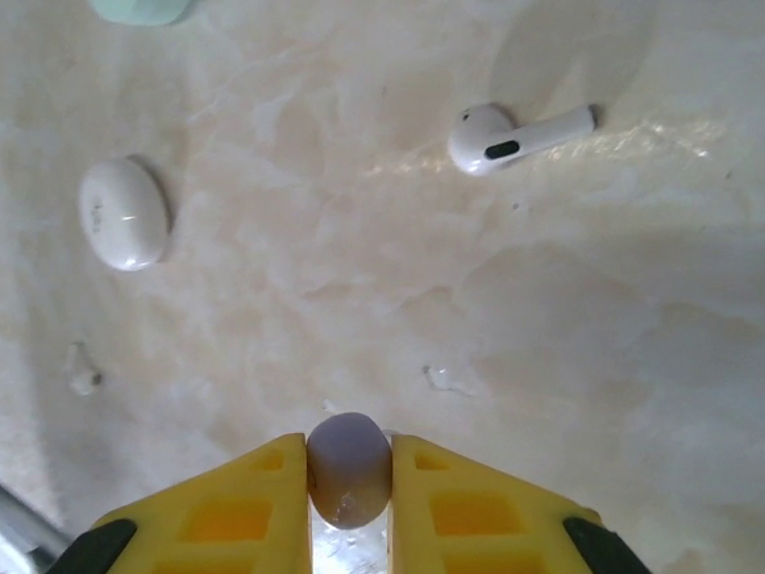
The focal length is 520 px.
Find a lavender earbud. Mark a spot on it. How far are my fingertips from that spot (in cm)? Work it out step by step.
Where the fingertips would meet: at (347, 464), depth ≈ 9.3 cm
Lavender earbud: at (348, 464), depth ≈ 8.1 cm
Ahead = object depth - fingertip depth = 8.1 - 9.3 = -1.2 cm
Right of the fingertips ≈ 0.0 cm
Down from the fingertips ≈ -0.5 cm
Distance = sqrt(ahead^2 + right^2 + down^2) = sqrt((-1.2)^2 + 0.0^2 + (-0.5)^2) = 1.3 cm
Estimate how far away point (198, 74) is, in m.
0.191
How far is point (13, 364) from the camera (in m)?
0.417
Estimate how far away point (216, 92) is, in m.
0.188
